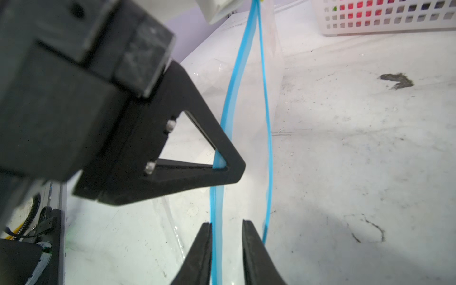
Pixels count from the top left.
Straight-line distance, gripper fingertips to the white basket at (342,16)? No need to be exact. Tell me briefly.
0.33 m away.

